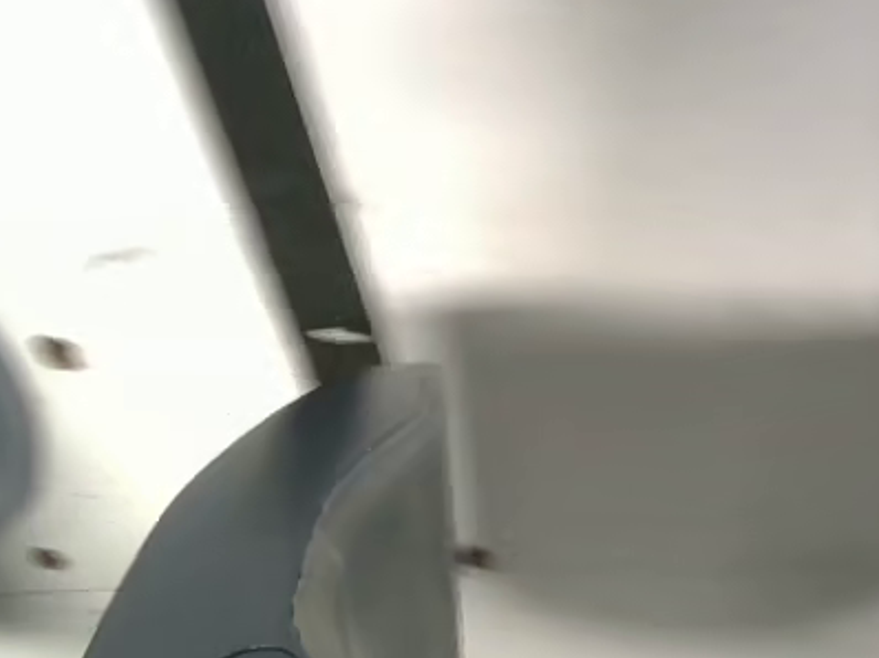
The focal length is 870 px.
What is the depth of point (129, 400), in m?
0.190
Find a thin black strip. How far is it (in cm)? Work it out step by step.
Location: (237, 91)
Edges: (233, 154), (306, 127)
Size in the image = sqrt((306 - 233)^2 + (154 - 127)^2) = 78 px
Physical size: about 1.4 cm
Depth = focal length * physical size / size in the image = 870 * 1.4 / 78 = 15.6 cm
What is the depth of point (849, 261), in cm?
14.6
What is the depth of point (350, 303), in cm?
16.6
